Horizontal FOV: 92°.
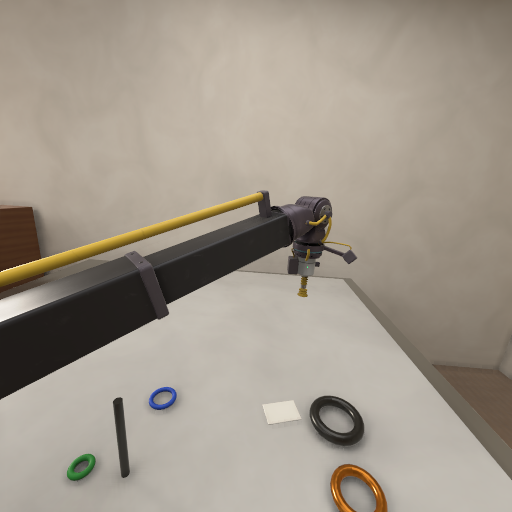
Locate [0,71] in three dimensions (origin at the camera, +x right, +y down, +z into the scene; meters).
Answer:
(-1.732, -1.251, 1.656)

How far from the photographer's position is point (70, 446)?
1.752 ft

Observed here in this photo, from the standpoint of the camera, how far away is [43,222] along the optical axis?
1.914 m

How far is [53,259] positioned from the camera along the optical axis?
26.5 centimetres

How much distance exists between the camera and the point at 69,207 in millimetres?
1872

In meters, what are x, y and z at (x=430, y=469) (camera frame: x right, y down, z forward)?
(0.381, 0.466, 0.533)

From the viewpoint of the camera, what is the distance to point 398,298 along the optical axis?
1.922 m

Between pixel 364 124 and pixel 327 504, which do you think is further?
pixel 364 124

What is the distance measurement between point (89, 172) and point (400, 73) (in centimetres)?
221.7

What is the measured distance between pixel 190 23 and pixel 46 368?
6.672 feet

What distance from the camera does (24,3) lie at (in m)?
1.549

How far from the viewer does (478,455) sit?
0.569m

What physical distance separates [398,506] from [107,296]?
64.4 centimetres

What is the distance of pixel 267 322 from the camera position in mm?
1088

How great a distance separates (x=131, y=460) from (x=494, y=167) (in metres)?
2.419

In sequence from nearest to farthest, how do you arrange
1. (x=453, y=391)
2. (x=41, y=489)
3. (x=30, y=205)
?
1. (x=41, y=489)
2. (x=453, y=391)
3. (x=30, y=205)

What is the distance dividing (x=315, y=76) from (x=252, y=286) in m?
1.399

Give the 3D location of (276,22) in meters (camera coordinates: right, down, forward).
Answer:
(0.126, -1.439, 1.506)

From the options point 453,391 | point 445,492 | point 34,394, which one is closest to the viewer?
point 445,492

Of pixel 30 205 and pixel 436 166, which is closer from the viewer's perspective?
pixel 436 166

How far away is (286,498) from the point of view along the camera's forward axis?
0.467 metres

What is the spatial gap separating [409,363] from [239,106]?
171.2cm
